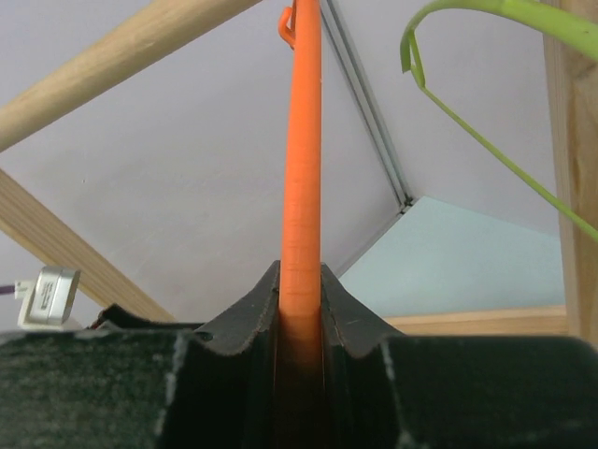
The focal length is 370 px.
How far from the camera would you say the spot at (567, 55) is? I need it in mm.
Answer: 172
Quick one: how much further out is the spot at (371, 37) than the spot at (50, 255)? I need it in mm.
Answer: 203
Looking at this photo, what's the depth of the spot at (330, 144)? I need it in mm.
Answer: 757
